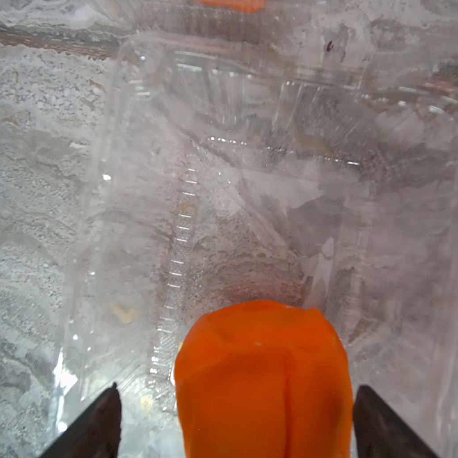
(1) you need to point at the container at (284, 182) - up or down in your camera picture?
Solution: up
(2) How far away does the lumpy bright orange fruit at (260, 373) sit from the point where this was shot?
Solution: roughly 9.9 cm
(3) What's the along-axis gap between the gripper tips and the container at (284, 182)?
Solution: roughly 8.8 cm
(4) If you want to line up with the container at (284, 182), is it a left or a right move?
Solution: right
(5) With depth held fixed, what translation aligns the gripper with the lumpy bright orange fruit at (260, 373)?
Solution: 0.9 cm to the right, 0.5 cm up
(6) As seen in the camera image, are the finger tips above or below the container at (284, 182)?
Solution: below
